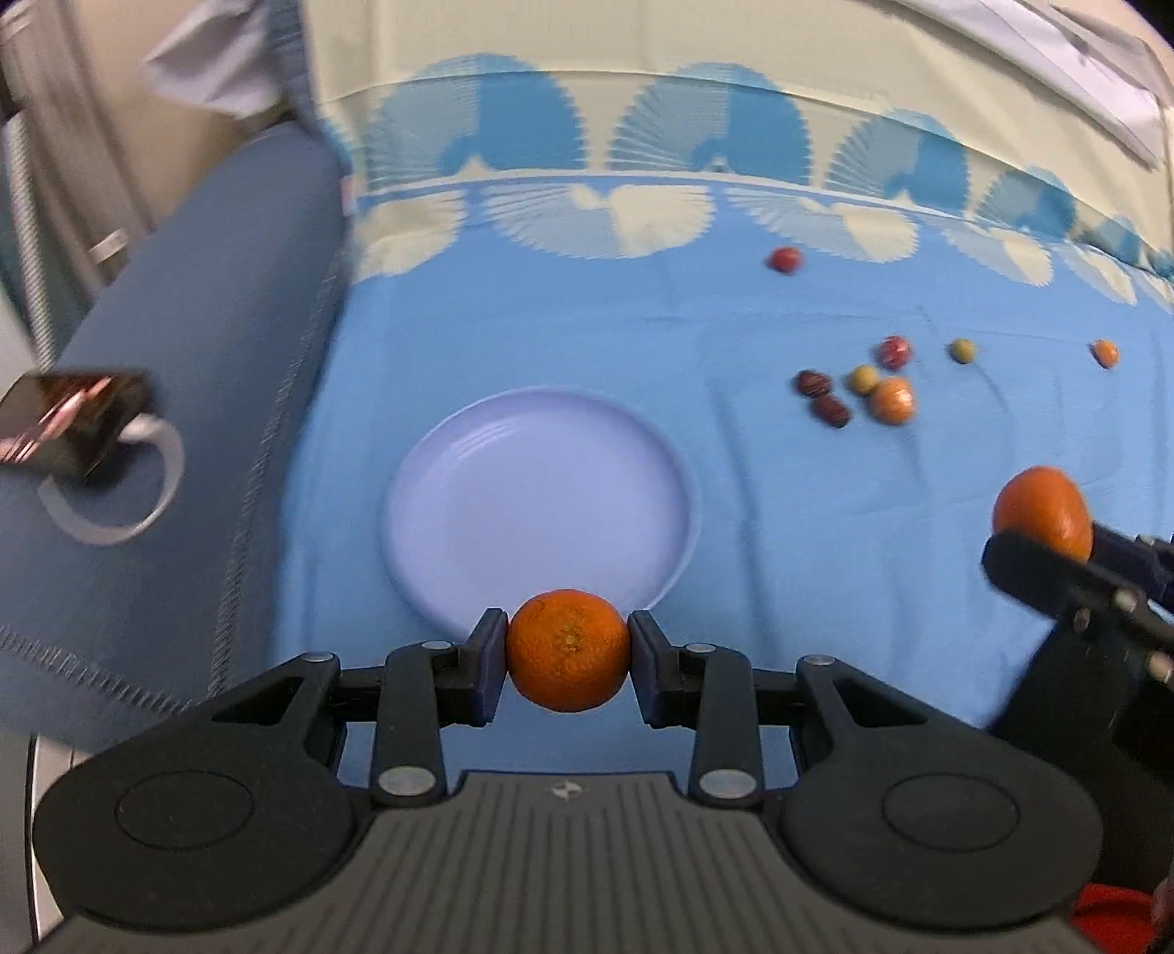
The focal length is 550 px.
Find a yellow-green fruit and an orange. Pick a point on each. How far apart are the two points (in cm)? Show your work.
Yellow-green fruit: pixel (866, 376), depth ≈ 40.8 cm
Orange: pixel (569, 643), depth ≈ 12.3 cm
Difference in the image plane ≈ 28.3 cm
Depth difference = 40.8 − 12.3 = 28.5 cm
Total distance = √(difference in the image plane² + depth difference²) = √(28.3² + 28.5²) = 40.2 cm
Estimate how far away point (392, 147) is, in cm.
51.7
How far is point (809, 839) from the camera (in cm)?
4.7
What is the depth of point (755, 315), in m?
0.477
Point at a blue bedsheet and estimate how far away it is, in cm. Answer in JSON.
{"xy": [845, 541], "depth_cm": 34.1}
